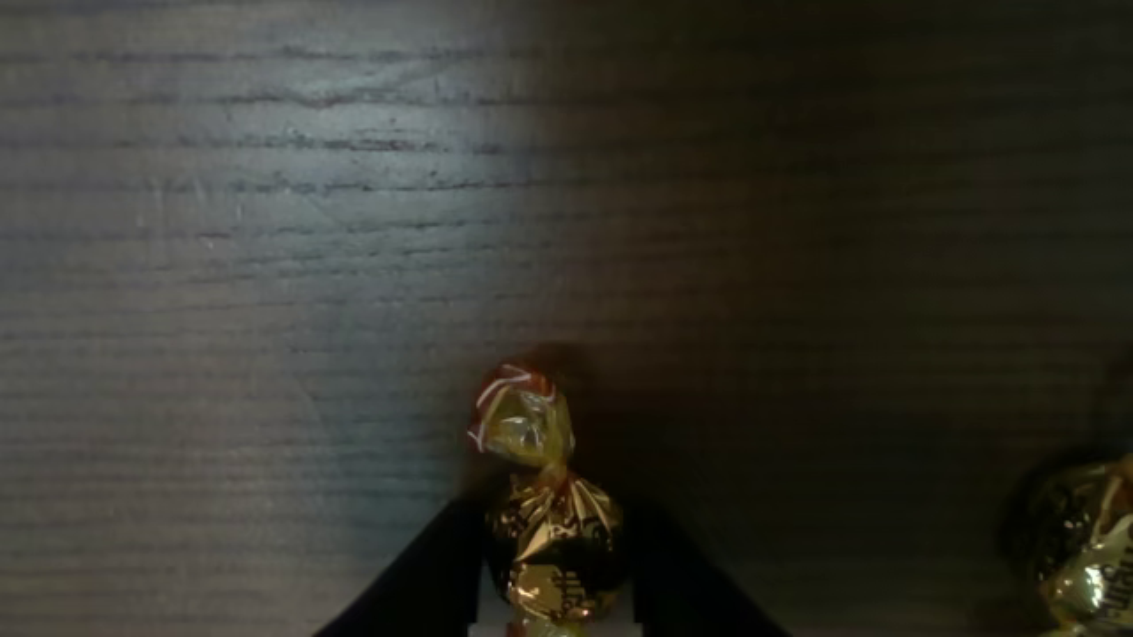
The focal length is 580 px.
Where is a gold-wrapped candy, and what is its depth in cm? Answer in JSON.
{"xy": [556, 560], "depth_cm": 7.9}
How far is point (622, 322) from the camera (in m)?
0.083
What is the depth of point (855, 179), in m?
0.077
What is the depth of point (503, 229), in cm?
7.9
